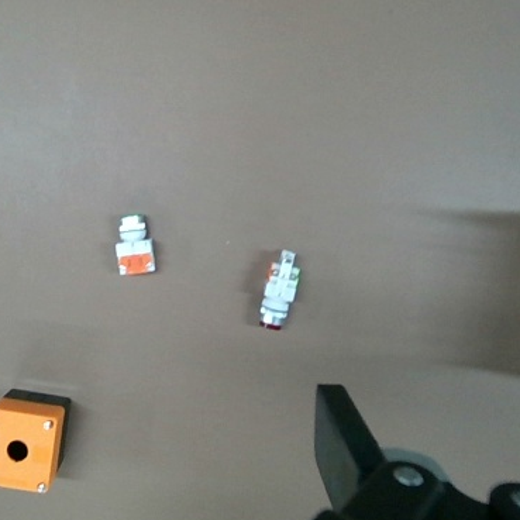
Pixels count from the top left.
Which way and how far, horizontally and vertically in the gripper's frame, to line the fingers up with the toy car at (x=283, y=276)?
4.2 in to the right; 1.7 in down.
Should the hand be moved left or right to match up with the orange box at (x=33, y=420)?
Left.
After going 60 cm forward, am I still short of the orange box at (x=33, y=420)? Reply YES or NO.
NO.
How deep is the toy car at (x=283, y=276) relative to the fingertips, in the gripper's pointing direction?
About 15.7 in.
